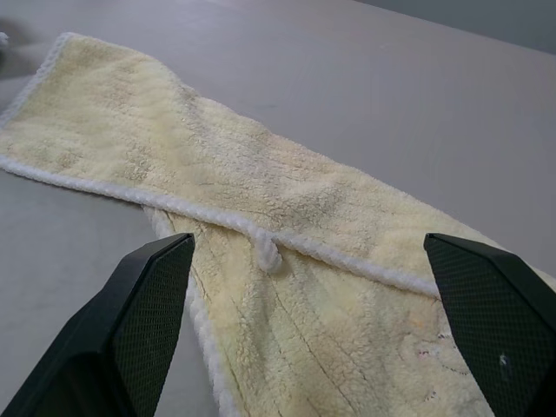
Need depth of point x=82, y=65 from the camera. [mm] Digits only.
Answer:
305
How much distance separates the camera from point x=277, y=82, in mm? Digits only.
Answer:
321
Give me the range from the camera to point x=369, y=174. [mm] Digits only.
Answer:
238
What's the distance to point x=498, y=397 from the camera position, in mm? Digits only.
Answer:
70
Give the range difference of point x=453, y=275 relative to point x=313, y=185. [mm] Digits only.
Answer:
-136
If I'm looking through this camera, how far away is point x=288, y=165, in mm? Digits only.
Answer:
240
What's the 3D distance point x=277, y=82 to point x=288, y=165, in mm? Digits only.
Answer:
120
